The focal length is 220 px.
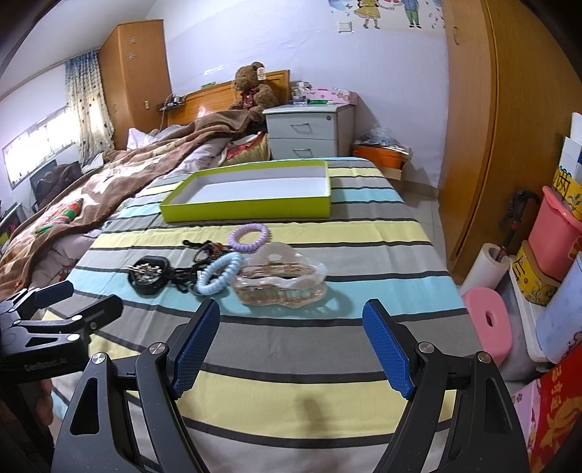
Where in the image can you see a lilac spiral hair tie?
(250, 237)

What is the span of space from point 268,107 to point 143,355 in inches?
55.78

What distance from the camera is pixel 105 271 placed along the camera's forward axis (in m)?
0.260

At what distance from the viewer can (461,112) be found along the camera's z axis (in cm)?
64.2

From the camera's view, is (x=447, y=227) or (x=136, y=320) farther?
(x=447, y=227)

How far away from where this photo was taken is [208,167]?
3.000 ft

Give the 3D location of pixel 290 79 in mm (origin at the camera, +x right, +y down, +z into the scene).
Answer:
(7, -1179, 1284)

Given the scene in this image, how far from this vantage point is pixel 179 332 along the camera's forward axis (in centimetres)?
8.2

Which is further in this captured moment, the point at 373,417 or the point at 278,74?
the point at 278,74

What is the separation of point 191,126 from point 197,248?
4.475ft

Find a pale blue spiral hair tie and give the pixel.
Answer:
[220,275]

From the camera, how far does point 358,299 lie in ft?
0.651

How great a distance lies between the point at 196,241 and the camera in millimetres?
295

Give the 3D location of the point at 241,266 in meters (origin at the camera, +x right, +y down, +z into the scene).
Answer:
(-0.043, 0.020, 0.196)

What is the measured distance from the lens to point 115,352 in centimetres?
15.9

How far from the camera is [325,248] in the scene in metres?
0.259

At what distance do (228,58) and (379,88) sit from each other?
4.117ft

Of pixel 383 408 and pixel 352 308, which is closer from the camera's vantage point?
pixel 383 408

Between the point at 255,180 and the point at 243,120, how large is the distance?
983 mm
